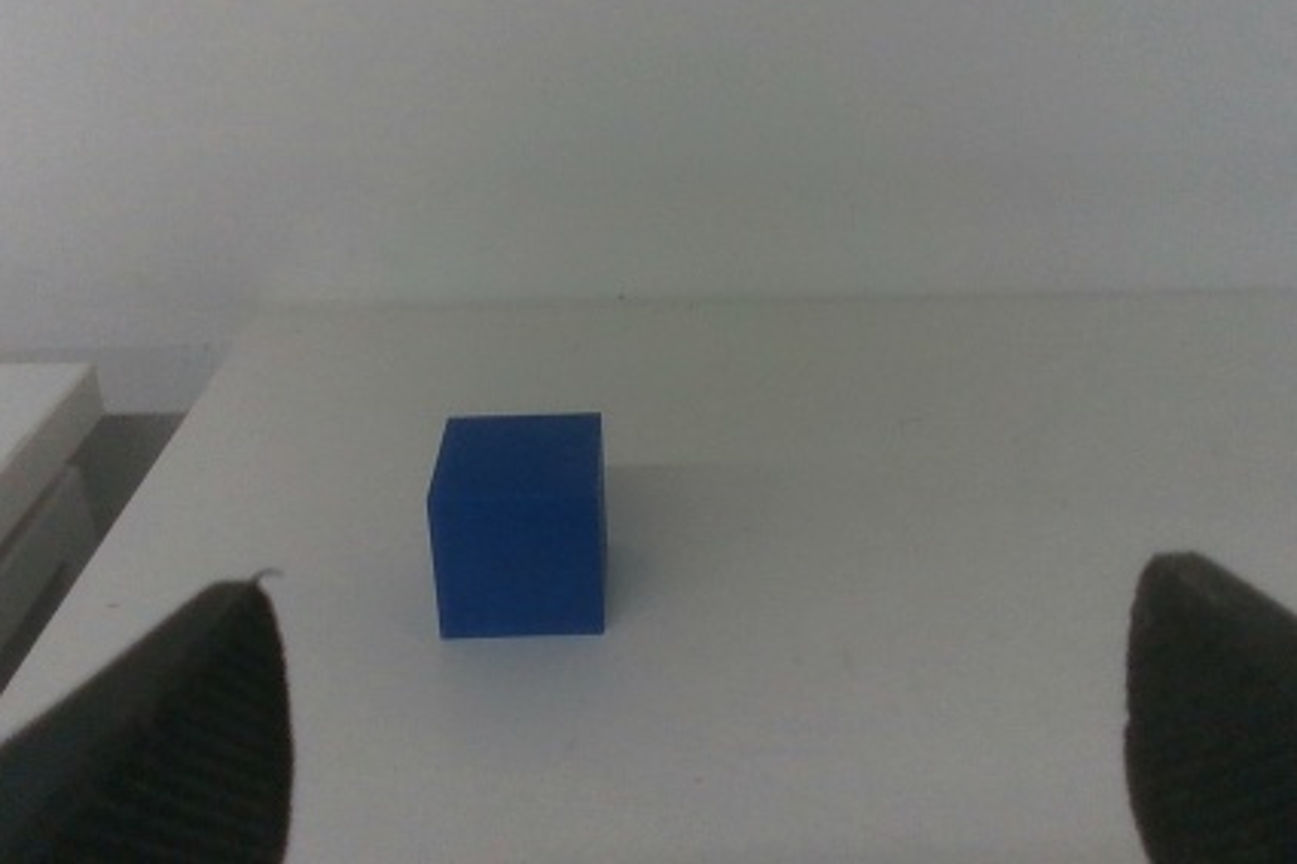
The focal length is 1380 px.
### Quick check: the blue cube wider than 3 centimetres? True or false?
true

